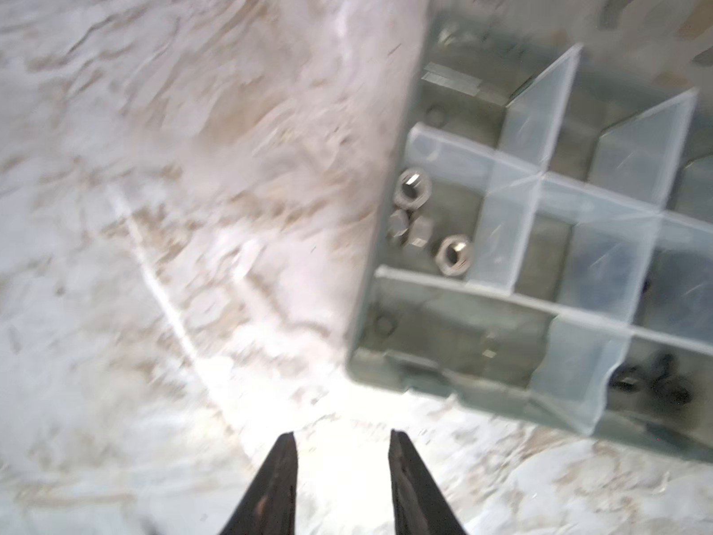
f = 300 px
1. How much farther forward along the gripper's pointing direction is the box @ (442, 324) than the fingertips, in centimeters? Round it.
12
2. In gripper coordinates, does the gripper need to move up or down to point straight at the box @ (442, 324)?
down
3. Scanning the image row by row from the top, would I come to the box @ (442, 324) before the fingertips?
yes
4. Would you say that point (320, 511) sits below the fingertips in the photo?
yes
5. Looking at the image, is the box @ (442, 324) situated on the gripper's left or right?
right
